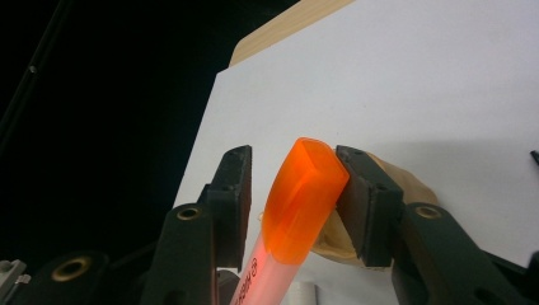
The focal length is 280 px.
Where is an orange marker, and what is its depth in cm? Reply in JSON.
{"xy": [312, 179], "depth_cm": 8.0}
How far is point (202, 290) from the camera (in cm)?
4.9
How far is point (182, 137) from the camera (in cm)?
122.3
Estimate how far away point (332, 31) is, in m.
0.351
